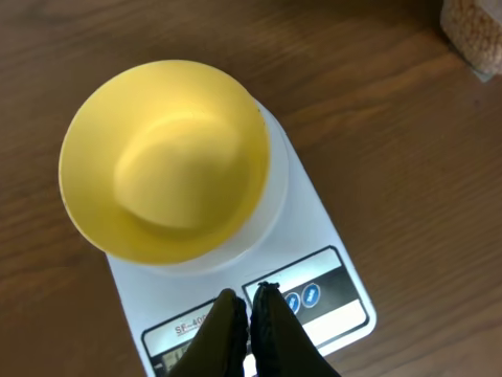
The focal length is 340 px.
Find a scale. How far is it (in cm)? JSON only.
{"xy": [315, 230], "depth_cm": 22.9}
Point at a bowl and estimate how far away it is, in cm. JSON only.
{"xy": [163, 157], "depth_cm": 22.3}
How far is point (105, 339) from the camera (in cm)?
23.9
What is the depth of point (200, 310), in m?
0.22
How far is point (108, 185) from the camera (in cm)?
21.2
